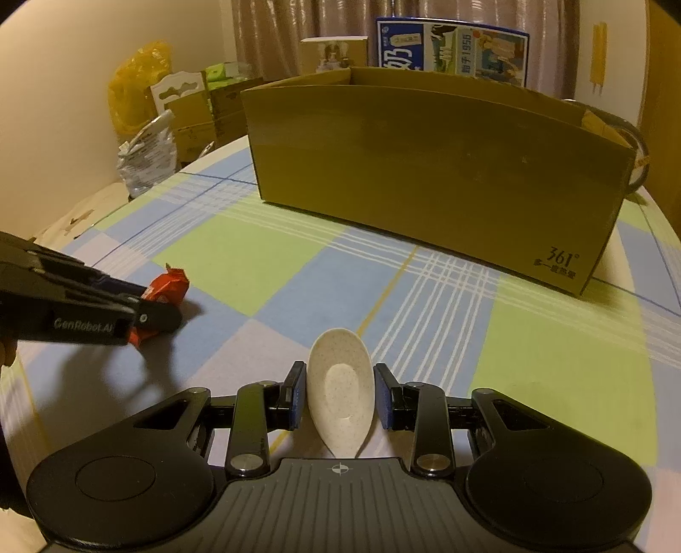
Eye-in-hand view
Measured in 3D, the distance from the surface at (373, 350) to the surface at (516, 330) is 98 millimetres.
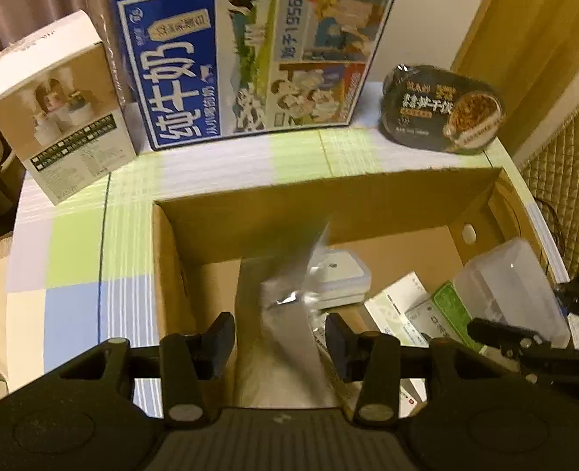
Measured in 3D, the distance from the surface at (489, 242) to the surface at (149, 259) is 373 millimetres.
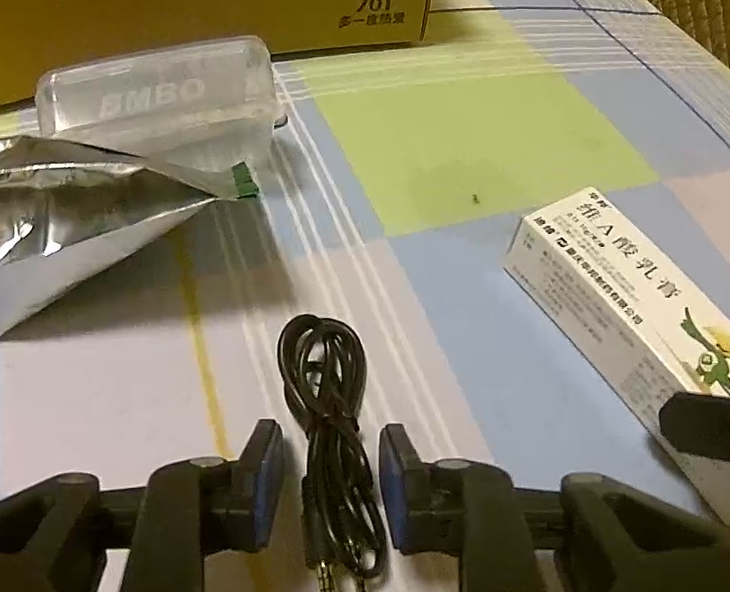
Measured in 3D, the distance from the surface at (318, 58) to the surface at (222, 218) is 125 millimetres.
